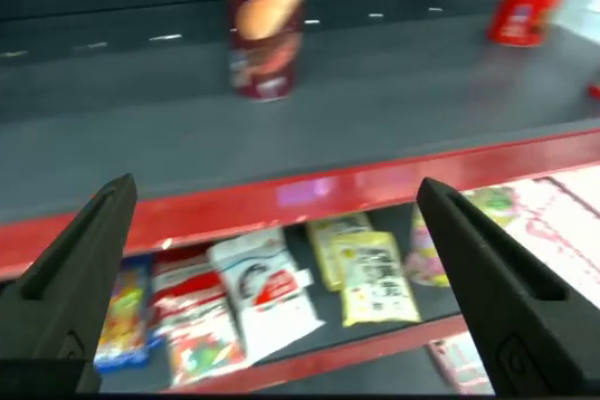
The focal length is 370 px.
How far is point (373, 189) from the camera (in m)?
0.320
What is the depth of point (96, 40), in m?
0.478
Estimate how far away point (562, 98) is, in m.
0.385
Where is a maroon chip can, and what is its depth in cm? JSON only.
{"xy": [266, 18], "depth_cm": 33.0}
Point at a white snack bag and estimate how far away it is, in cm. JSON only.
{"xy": [250, 259], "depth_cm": 68.2}
